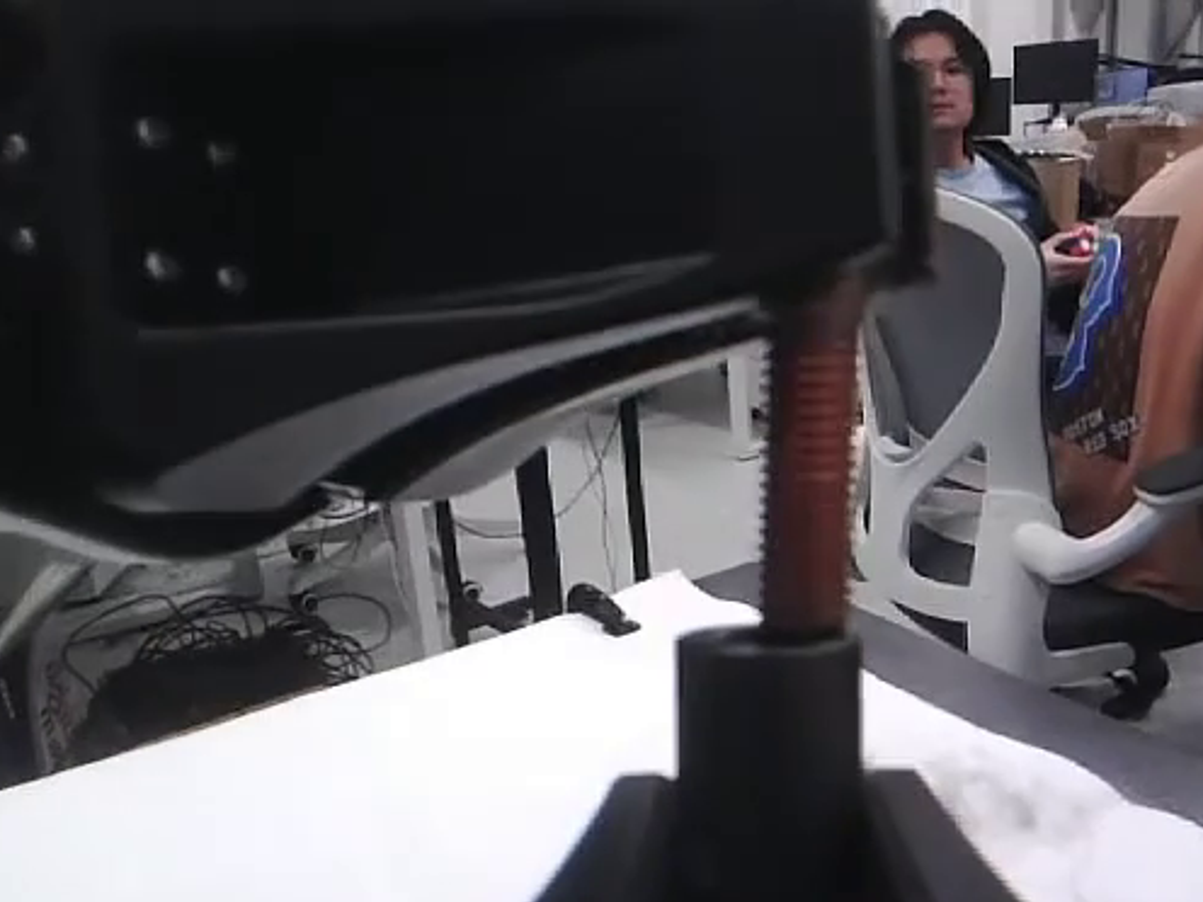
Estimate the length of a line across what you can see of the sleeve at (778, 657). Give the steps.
True size ≈ 1.7 cm
Opposite edges: (677, 663), (859, 653)
Size in pixels = √((859 − 677)² + (663 − 653)²) = 182 px
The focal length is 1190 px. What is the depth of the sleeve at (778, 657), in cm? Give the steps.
Distance from the camera = focal length × true size / size in pixels = 1190 × 1.7 / 182 = 11.1 cm
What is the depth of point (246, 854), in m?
0.601
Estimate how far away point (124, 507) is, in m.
0.120
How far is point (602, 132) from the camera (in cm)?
10.8
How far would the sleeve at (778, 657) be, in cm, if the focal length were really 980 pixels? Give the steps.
Distance from the camera = focal length × true size / size in pixels = 980 × 1.7 / 182 = 9.2 cm
